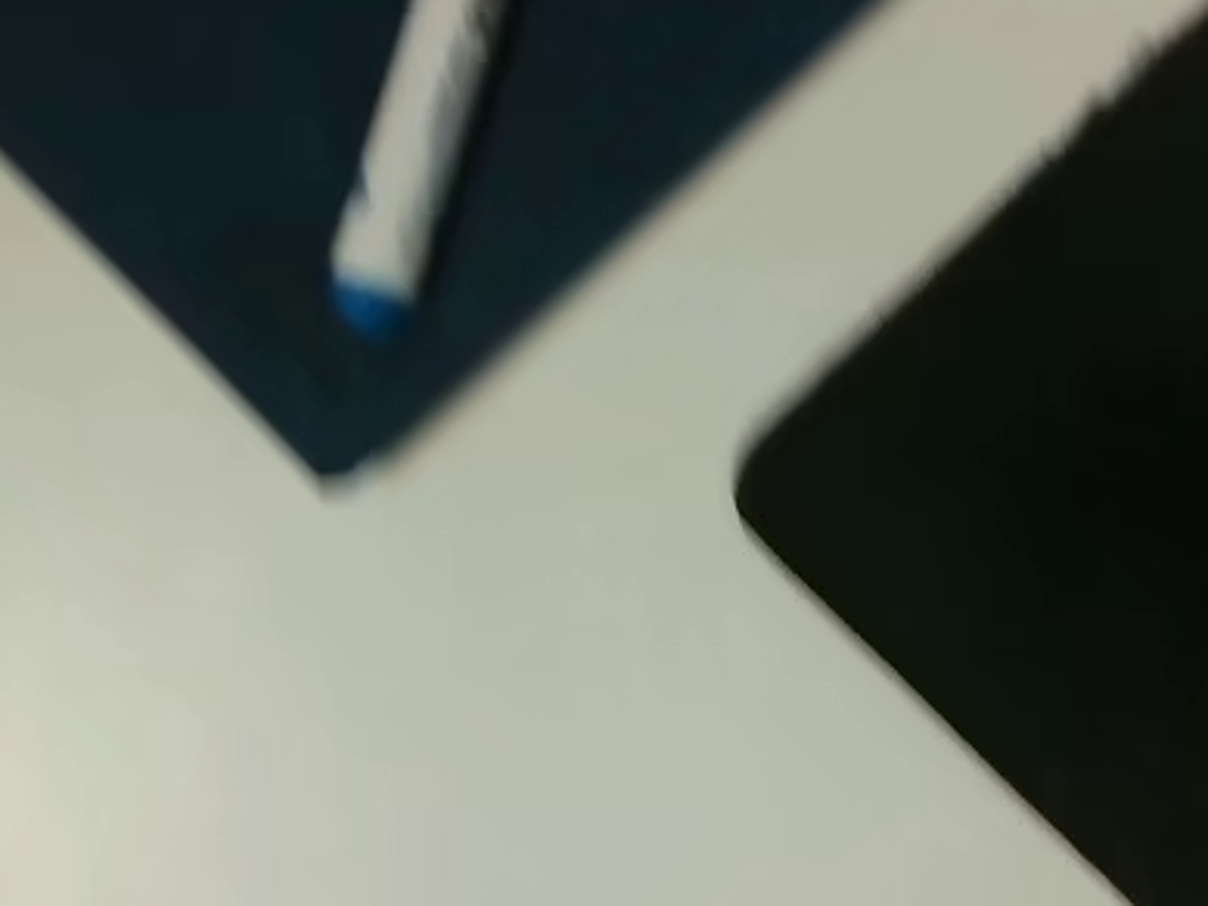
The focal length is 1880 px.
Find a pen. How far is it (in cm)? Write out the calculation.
Pixel: (454, 17)
Edges: (394, 56), (483, 83)
Span in the image = sqrt((483 - 394)**2 + (83 - 56)**2) = 93 px
Actual span ~ 1.8 cm
Distance from the camera = focal length * actual span / span in the image = 1880 * 1.8 / 93 = 36.4 cm
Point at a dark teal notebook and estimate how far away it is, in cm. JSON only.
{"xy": [156, 1], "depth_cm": 37.2}
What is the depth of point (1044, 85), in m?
0.38
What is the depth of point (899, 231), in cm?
38.0
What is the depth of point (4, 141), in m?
0.38
